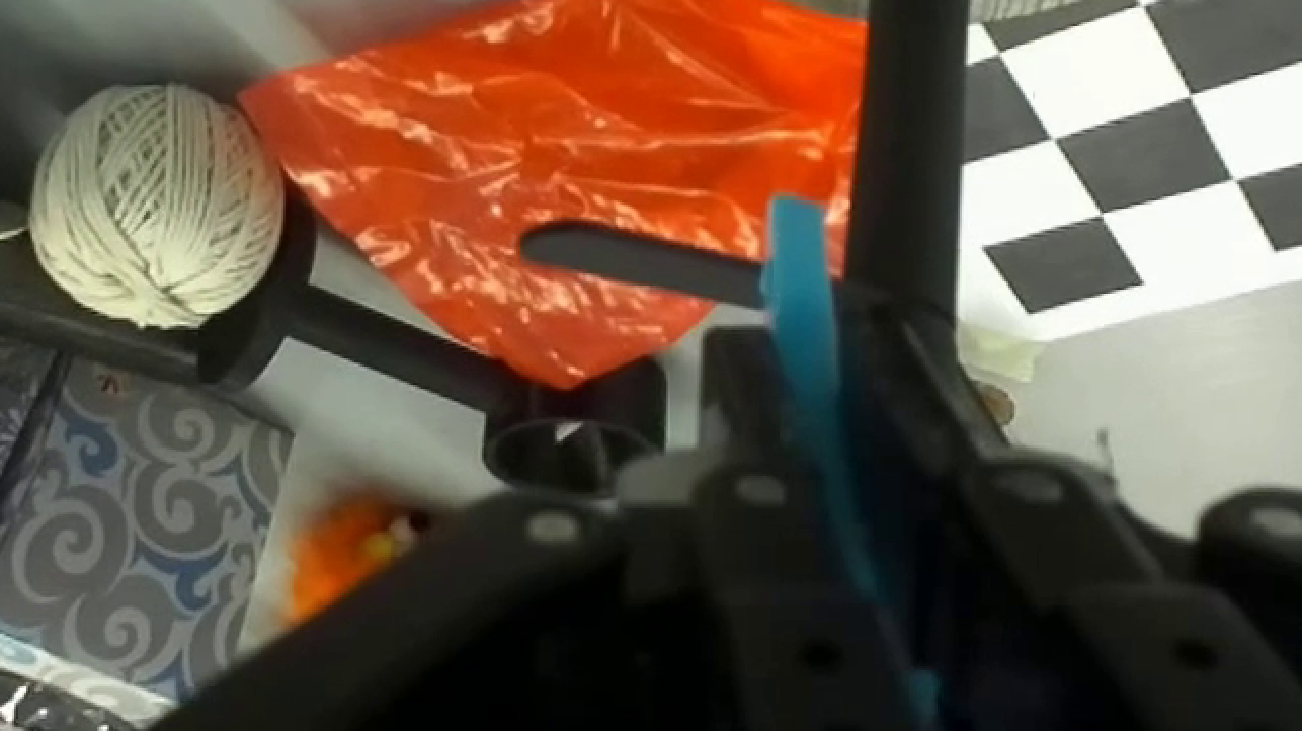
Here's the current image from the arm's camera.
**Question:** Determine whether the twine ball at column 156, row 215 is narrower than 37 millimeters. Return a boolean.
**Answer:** false

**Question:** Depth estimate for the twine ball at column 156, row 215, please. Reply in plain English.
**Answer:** In this image, the depth of the twine ball at column 156, row 215 is roughly 452 millimeters.

